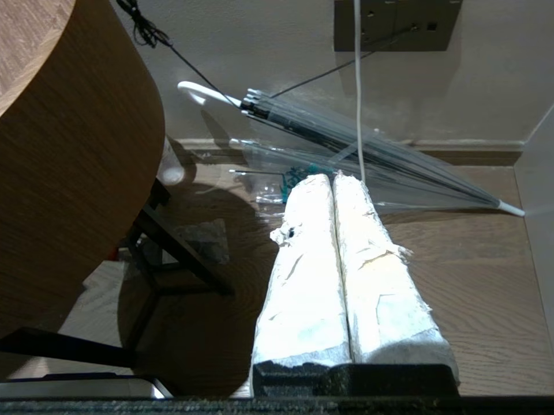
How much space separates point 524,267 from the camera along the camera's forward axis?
70.1cm

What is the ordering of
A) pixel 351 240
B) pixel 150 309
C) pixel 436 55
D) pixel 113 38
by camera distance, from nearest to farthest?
pixel 351 240 → pixel 113 38 → pixel 436 55 → pixel 150 309

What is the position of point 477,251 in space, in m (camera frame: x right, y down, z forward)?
(0.403, 0.088, 0.728)

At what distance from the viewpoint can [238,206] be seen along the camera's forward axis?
842 millimetres

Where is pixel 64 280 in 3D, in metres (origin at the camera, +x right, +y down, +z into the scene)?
(-0.175, 0.061, 0.317)

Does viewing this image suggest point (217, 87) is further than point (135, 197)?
Yes

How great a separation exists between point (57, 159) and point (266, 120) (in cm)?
46.2

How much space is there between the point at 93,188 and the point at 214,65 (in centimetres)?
41.7

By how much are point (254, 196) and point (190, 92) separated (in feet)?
0.859

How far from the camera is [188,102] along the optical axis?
2.433 feet

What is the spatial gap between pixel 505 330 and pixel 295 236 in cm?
73.9

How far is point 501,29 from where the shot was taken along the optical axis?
1.700ft

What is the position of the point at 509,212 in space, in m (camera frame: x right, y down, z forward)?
(0.485, 0.011, 0.749)

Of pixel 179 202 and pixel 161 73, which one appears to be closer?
pixel 161 73

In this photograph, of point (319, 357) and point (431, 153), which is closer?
point (319, 357)

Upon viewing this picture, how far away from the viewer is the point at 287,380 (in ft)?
0.222

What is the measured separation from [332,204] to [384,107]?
645 millimetres

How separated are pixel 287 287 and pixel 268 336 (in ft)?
0.040

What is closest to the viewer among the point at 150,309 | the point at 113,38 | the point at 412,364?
the point at 412,364

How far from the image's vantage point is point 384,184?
72.5 cm

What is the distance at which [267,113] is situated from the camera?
672mm

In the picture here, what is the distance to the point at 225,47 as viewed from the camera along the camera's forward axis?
60.7 centimetres

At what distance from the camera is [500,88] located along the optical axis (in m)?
0.618
